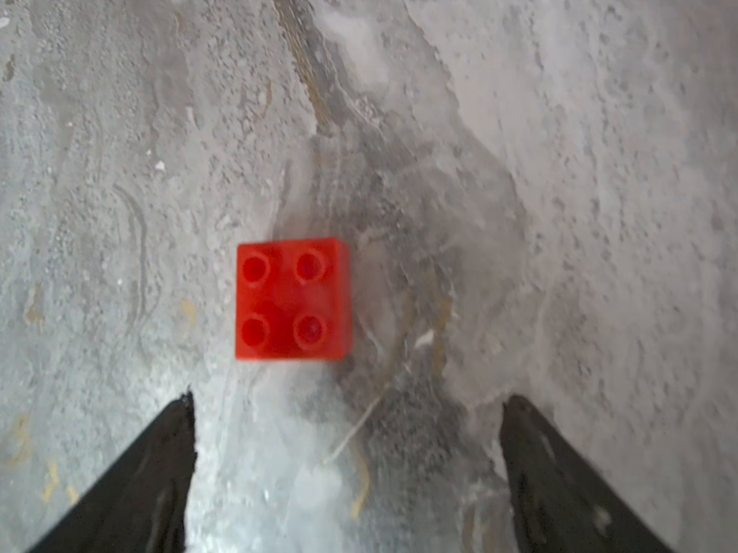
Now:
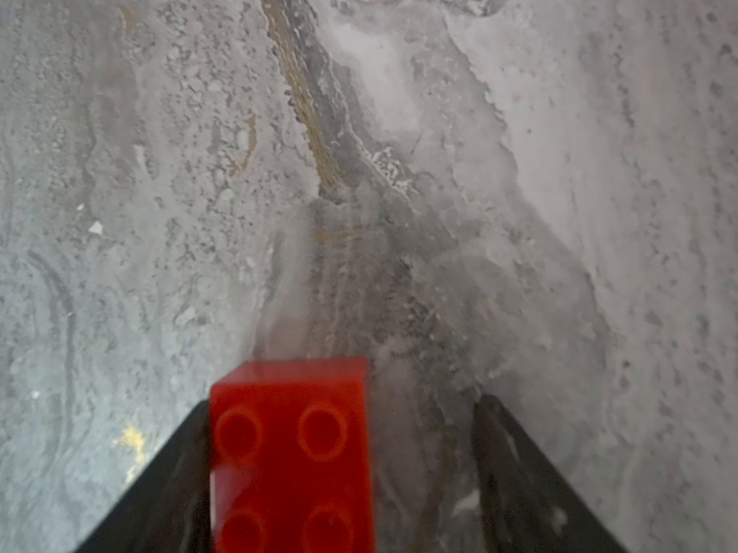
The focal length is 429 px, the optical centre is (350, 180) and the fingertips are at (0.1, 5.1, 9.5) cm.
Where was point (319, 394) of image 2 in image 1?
[308, 244]
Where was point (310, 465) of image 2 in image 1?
[300, 286]
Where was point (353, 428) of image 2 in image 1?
[329, 263]
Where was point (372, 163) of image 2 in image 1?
[354, 107]
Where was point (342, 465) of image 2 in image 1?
[321, 286]
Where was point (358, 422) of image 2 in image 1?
[332, 259]
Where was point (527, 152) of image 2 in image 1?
[466, 92]
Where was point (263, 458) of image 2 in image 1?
[269, 282]
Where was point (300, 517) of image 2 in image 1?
[292, 319]
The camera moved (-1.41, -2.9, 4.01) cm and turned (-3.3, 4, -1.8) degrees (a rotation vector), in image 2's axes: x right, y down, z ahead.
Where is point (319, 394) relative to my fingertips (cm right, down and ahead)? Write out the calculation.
Same point in image 1: (308, 244)
Lens distortion: small
With the camera's turn undone = (308, 244) rotated by (3.3, -4, 1.8) degrees = (276, 218)
Parallax in y = 218 − 394 = -176 px
Pixels from centre = 218 − 180 = 38 px
Depth = (focal length × move down − pixels from centre × move ahead) / parallax = (429 × (-2.9) − 38 × 4.01) / (-176) = (-1244.1 − 152.38) / (-176) = -1396.48 / (-176) = 7.9 cm
Right of the camera ≈ -0.6 cm
Down from the camera ≈ 3.7 cm
Offset = (right, down, depth) − fingertips = (-0.6, 3.7, 7.9) − (0.1, 5.1, 9.5) = (-0.7, -1.4, -1.6) cm
Between the fingers? no
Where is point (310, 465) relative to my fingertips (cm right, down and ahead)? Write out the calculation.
Same point in image 1: (300, 286)
Lens distortion: small
With the camera's turn undone = (300, 286) rotated by (3.3, -4, 1.8) degrees = (267, 259)
Parallax in y = 259 − 465 = -206 px
Pixels from centre = 259 − 180 = 79 px
Depth = (focal length × move down − pixels from centre × move ahead) / parallax = (429 × (-2.9) − 79 × 4.01) / (-206) = (-1244.1 − 316.79) / (-206) = -1560.89 / (-206) = 7.6 cm
Right of the camera ≈ -0.7 cm
Down from the camera ≈ 4.7 cm
Offset = (right, down, depth) − fingertips = (-0.7, 4.7, 7.6) − (0.1, 5.1, 9.5) = (-0.8, -0.4, -1.9) cm
Between the fingers? maybe
